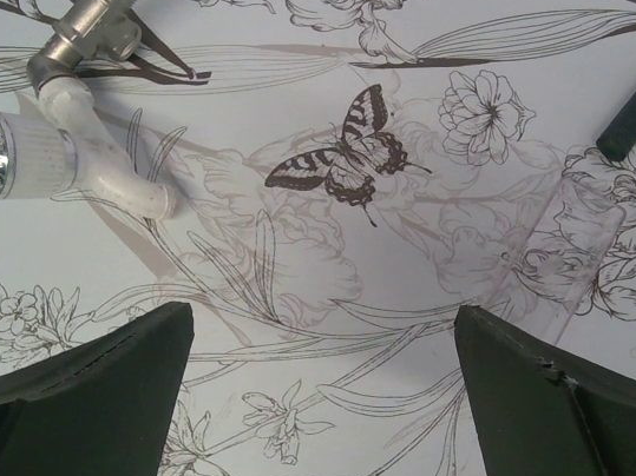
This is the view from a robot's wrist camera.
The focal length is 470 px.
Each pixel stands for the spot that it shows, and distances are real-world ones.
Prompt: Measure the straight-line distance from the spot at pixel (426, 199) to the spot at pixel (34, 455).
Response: The segment joining the spot at pixel (426, 199) and the spot at pixel (34, 455) has a length of 8.7 inches.

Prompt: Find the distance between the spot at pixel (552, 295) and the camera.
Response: The distance between the camera and the spot at pixel (552, 295) comes out to 9.4 inches.

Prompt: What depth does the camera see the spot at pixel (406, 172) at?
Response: The range from the camera to the spot at pixel (406, 172) is 10.4 inches.

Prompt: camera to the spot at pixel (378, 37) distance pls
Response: The spot at pixel (378, 37) sits 11.5 inches from the camera.

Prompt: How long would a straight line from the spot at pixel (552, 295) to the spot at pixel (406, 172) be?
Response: A string stretched from the spot at pixel (552, 295) to the spot at pixel (406, 172) would measure 4.0 inches.

